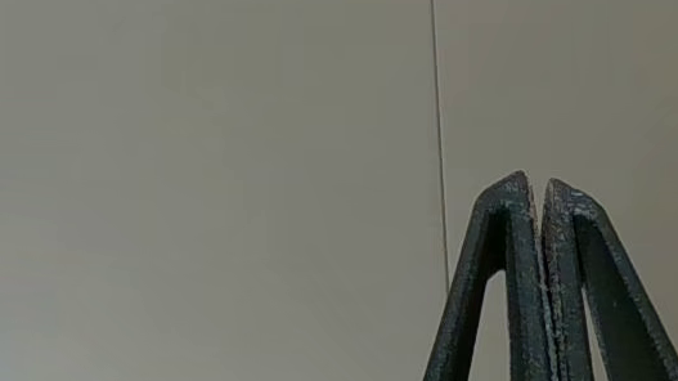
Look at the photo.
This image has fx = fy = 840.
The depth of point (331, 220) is 34.6 cm.
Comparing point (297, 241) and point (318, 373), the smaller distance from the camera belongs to point (297, 241).
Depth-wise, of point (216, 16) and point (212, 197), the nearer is point (216, 16).
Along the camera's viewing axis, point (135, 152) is 34.8 cm out.
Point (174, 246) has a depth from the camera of 38.3 cm.
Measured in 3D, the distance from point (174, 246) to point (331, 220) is 7.9 cm.
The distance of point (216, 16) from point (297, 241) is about 10.8 cm.
